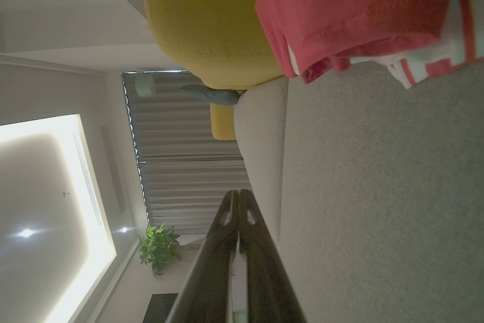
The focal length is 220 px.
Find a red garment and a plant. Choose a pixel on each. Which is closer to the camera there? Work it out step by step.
Red garment: pixel (331, 30), depth ≈ 10.8 cm
Plant: pixel (157, 243), depth ≈ 360.4 cm
Compare the depths: 10.8 < 360.4
Closer to the camera: red garment
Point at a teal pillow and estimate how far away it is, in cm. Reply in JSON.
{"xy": [207, 95], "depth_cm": 182.4}
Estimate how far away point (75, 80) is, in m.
2.788
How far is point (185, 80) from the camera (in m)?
3.491
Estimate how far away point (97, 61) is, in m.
2.296
